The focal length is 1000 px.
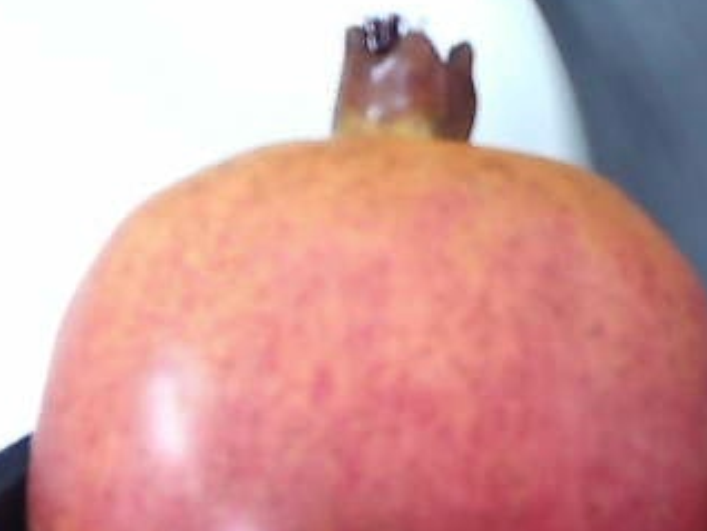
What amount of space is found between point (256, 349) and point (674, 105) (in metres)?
0.158

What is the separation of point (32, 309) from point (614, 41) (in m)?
0.146

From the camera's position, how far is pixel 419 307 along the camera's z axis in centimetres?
8.9

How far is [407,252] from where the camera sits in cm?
9.2

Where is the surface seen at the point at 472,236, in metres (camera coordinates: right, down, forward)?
(0.011, -0.003, 0.094)

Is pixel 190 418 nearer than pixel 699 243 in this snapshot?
Yes

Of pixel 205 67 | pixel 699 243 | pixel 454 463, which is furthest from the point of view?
pixel 205 67

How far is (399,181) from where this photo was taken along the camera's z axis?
0.099m

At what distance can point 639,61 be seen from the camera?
22.1cm

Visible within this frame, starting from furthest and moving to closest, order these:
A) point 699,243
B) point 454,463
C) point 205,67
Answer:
point 205,67 > point 699,243 > point 454,463

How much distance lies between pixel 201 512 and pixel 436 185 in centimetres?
3.7

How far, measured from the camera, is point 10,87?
243 millimetres

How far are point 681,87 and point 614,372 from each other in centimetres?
14.4

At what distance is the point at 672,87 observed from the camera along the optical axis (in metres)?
0.219

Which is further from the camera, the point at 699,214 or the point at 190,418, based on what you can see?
the point at 699,214

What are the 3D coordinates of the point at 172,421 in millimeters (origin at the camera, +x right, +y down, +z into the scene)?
(-16, 13, 88)

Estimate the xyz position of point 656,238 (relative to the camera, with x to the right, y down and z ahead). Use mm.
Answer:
(32, -3, 107)

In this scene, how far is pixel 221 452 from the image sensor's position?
0.282 ft

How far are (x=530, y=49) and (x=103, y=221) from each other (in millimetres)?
105

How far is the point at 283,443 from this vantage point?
3.35 inches

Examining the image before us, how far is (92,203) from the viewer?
9.29 inches

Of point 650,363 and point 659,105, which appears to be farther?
point 659,105
